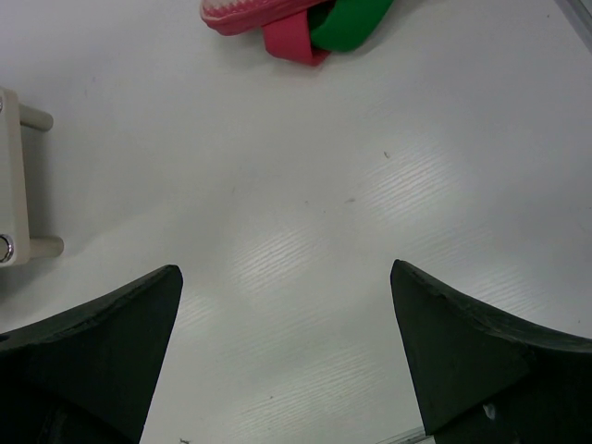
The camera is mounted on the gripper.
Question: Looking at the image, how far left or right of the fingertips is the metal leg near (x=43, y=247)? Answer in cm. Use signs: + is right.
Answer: -29

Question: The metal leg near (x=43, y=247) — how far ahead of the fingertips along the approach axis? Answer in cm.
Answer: 17

